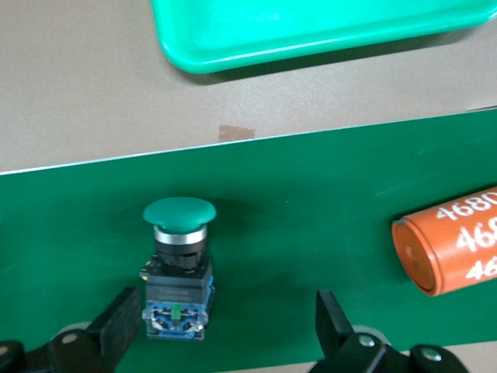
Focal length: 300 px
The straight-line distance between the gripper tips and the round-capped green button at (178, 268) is 3.3 centimetres.
